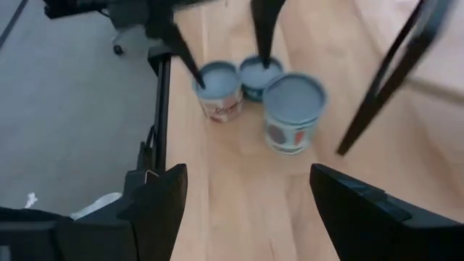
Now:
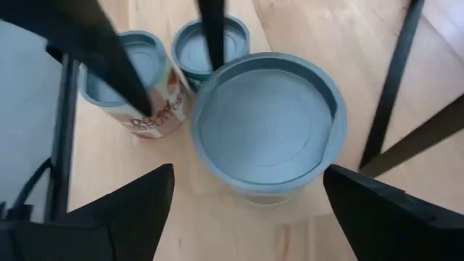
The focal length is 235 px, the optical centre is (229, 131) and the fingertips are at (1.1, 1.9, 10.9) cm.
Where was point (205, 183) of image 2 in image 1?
[249, 150]
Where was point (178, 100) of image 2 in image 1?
[240, 101]
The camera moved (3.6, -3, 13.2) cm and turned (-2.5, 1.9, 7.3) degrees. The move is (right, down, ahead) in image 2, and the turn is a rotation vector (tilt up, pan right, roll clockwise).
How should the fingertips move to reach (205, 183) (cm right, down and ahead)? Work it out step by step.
Same point in image 1: (249, 150)
Lens distortion: small
Without the rotation = (249, 150) rotated by (2.5, -1.9, -7.3) degrees = (243, 138)
Parallax in y = 138 − 183 = -45 px
Pixels from centre = 138 − 131 = 7 px
Depth = (focal length × move down − pixels from centre × move ahead) ÷ parallax = (235 × (-3) − 7 × 13.2) ÷ (-45) = (-705 − 92.4) ÷ (-45) = -797.4 ÷ (-45) = 17.7 cm
Right of the camera = (x − centre x) × depth ÷ focal length = (205 − 229) × 17.7 ÷ 235 = -1.8 cm
Down from the camera = (y − centre y) × depth ÷ focal length = (183 − 131) × 17.7 ÷ 235 = 3.9 cm
Offset = (right, down, depth) − fingertips = (-1.8, 3.9, 17.7) − (1.1, 1.9, 10.9) = (-2.9, 2.0, 6.8) cm
Between the fingers? no
